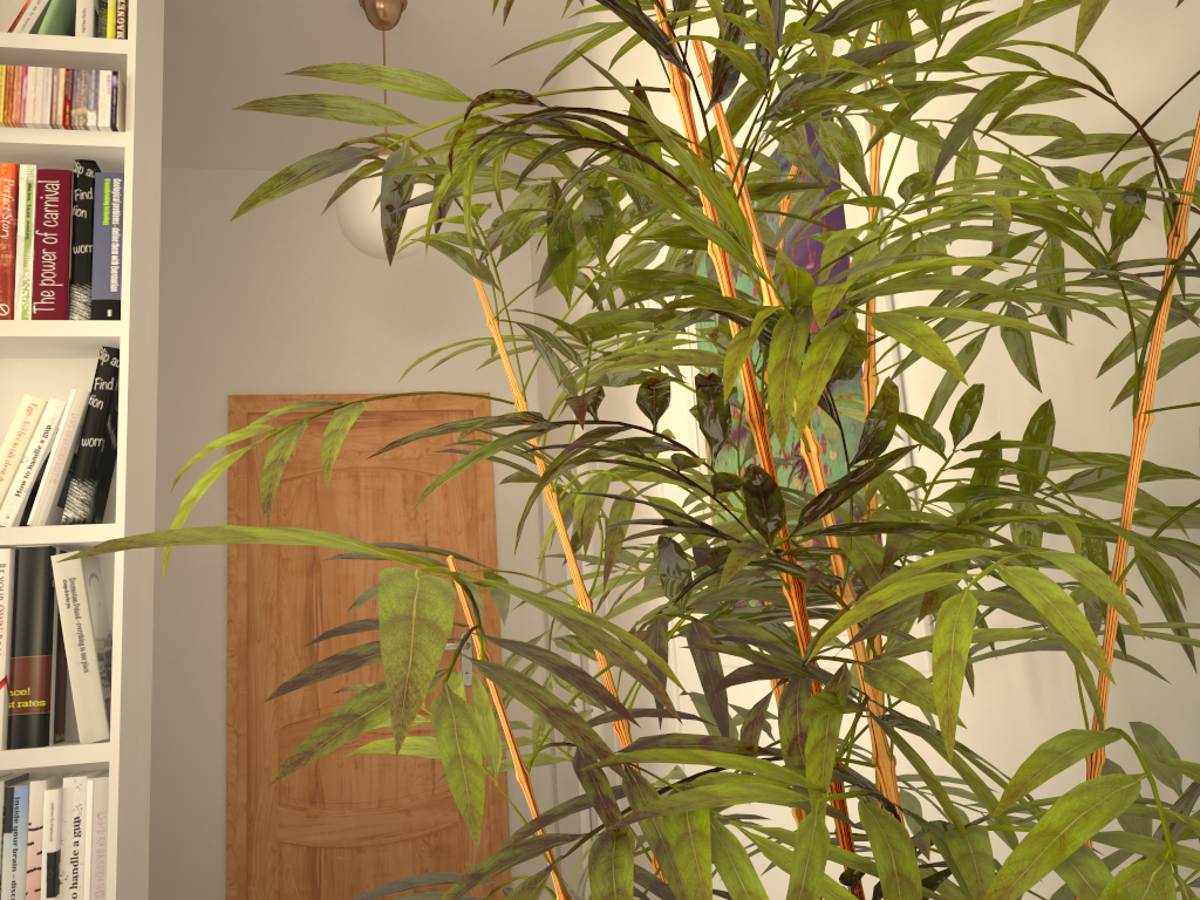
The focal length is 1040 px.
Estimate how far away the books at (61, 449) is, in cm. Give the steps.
Endpoints: (86, 391), (41, 525)
Actual span ≈ 25.5 cm
Span in pixels = √((86 - 41)² + (525 - 391)²) = 141 px
Distance = focal length · actual span / span in pixels = 1040 · 25.5 / 141 = 188.1 cm
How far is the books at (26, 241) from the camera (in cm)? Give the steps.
Endpoints: (27, 163), (22, 319)
Actual span ≈ 28.8 cm
Span in pixels = √((27 - 22)² + (319 - 163)²) = 156 px
Distance = focal length · actual span / span in pixels = 1040 · 28.8 / 156 = 192.0 cm
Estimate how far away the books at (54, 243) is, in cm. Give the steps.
Endpoints: (55, 169), (49, 319)
Actual span ≈ 27.8 cm
Span in pixels = √((55 - 49)² + (319 - 169)²) = 150 px
Distance = focal length · actual span / span in pixels = 1040 · 27.8 / 150 = 192.7 cm
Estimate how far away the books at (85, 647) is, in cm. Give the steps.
Endpoints: (73, 553), (104, 741)
Actual span ≈ 33.4 cm
Span in pixels = √((104 - 73)² + (741 - 553)²) = 191 px
Distance = focal length · actual span / span in pixels = 1040 · 33.4 / 191 = 181.9 cm
